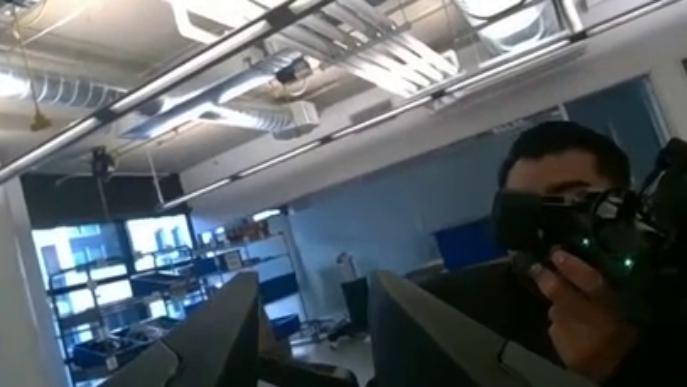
[INFO] camera depth of the spot at (326, 115): 18 feet
[INFO] the spot at (269, 53) depth from viewpoint: 12 feet
[INFO] the spot at (130, 176) camera range: 17 feet
[INFO] true distance the spot at (326, 115) to the spot at (269, 53): 6 feet
[INFO] farther from viewpoint the spot at (36, 181) vs the spot at (144, 7): the spot at (36, 181)
[INFO] distance camera to the spot at (412, 234): 17 feet
[INFO] the spot at (132, 168) observed depth: 17 feet
[INFO] estimated 3D distance, the spot at (130, 176) to the spot at (412, 234): 9 feet
